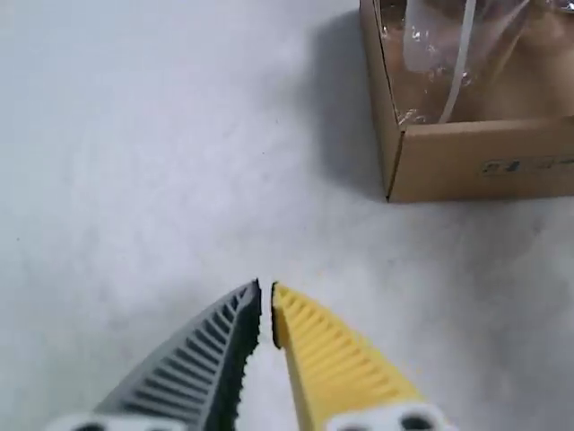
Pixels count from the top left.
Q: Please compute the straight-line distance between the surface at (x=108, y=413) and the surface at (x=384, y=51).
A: The 3D distance between the surface at (x=108, y=413) and the surface at (x=384, y=51) comes to 19.3 cm.
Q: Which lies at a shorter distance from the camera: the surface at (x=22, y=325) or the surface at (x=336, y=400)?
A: Of the two, the surface at (x=22, y=325) and the surface at (x=336, y=400), the one nearest the camera is the surface at (x=336, y=400).
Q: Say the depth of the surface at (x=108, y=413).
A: From the lens, the surface at (x=108, y=413) is about 7.6 cm away.
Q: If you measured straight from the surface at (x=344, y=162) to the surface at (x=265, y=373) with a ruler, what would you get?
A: Measured point to point, the surface at (x=344, y=162) and the surface at (x=265, y=373) are 11.4 cm apart.
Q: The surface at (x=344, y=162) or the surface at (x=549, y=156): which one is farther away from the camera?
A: Of the surface at (x=344, y=162) and the surface at (x=549, y=156), the one sitting further away is the surface at (x=344, y=162).
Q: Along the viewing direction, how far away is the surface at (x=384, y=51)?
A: The depth of the surface at (x=384, y=51) is 20.4 cm.
